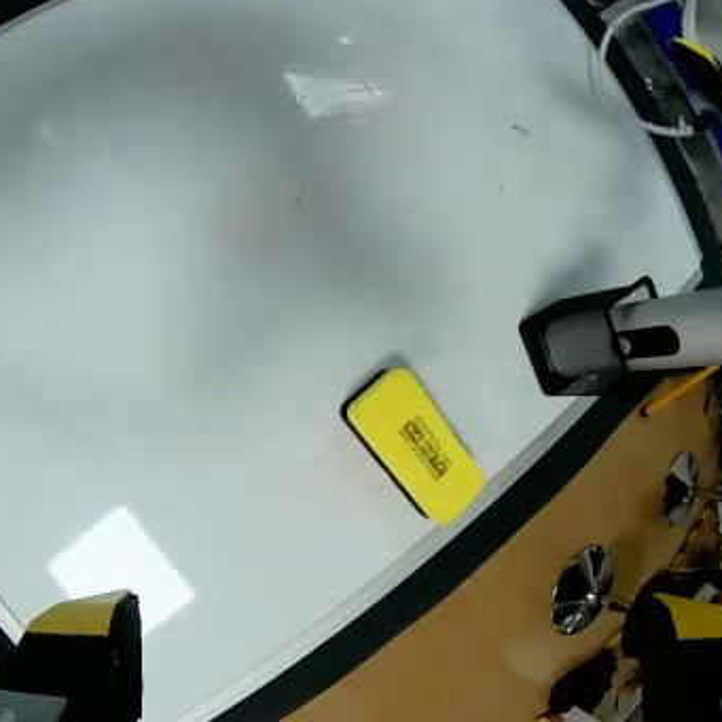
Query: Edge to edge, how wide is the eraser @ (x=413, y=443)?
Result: 5.3 cm
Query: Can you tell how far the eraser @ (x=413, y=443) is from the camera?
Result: 29.2 cm
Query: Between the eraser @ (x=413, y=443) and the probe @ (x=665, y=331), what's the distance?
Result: 18.2 cm
